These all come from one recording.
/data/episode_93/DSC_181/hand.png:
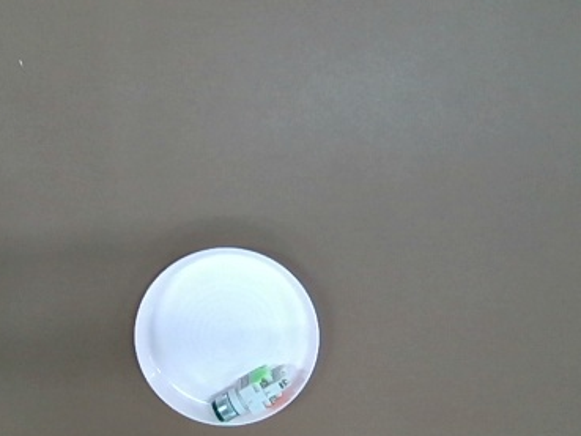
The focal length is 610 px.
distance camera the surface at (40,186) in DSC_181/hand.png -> 59.0 centimetres
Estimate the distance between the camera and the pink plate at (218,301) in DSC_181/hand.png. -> 61.0 centimetres
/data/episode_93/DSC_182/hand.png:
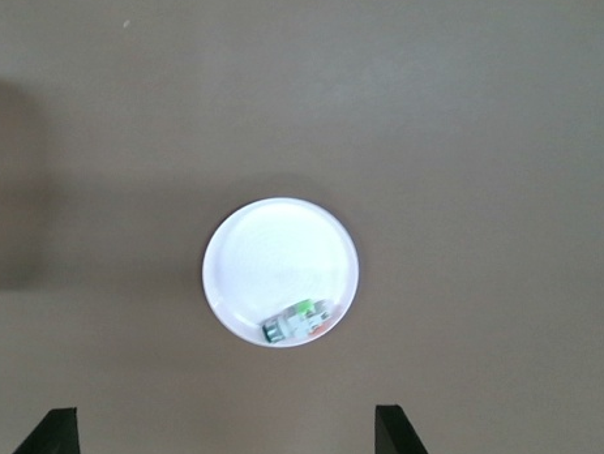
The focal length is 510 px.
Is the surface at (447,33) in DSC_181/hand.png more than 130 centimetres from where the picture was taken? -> No
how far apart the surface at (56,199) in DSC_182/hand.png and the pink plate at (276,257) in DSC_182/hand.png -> 27.3 centimetres
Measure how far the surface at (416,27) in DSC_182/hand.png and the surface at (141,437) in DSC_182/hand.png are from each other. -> 61.3 centimetres
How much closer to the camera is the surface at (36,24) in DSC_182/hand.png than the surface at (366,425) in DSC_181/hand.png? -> 9.1 centimetres
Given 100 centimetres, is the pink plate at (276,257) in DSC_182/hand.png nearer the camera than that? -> Yes
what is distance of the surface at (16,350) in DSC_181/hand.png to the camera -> 60.4 centimetres
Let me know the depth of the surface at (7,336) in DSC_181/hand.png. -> 60.2 centimetres
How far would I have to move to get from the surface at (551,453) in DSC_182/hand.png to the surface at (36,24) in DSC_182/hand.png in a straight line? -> 83.5 centimetres
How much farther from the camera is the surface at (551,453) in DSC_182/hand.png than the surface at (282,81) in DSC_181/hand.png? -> 9.6 centimetres
